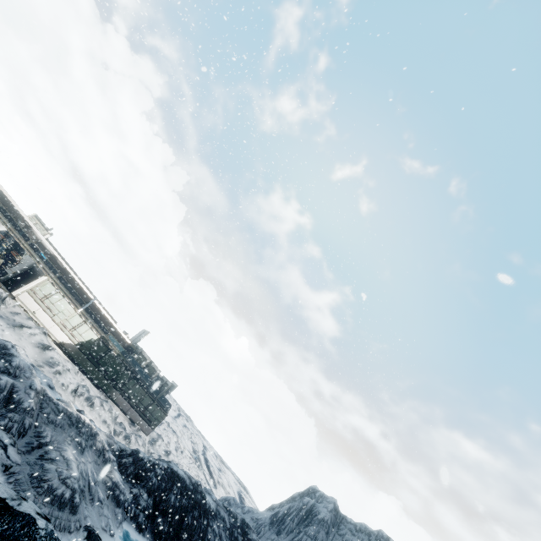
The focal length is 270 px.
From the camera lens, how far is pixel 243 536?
22234mm

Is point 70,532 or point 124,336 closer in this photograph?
point 70,532

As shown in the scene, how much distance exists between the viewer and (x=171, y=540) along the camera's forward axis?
1531 cm

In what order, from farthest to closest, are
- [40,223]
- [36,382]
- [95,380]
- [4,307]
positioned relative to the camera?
1. [40,223]
2. [95,380]
3. [4,307]
4. [36,382]

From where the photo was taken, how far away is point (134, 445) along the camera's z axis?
2389 cm

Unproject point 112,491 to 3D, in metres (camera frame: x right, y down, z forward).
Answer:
(-7.63, 10.64, 13.02)

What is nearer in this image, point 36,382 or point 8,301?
point 36,382

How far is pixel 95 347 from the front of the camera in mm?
25812

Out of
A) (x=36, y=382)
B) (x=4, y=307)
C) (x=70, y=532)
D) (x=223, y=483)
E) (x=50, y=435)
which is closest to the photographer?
(x=70, y=532)

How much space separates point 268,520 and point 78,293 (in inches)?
1257

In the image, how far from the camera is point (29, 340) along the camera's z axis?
1980cm

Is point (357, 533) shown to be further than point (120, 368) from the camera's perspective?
Yes

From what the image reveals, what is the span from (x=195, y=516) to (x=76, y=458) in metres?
11.0

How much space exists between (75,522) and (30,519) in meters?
4.90

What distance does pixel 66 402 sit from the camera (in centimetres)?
1346

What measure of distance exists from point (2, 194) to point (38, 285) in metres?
9.15

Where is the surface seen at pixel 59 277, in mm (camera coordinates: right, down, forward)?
(-23330, 795, 29922)

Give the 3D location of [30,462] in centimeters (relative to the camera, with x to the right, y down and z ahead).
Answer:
(-835, 668, 939)

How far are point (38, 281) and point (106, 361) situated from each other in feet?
30.5

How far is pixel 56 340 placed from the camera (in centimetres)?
2409

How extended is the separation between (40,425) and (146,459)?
9.07 meters

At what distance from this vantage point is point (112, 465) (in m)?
14.1

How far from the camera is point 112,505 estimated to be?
41.7 feet
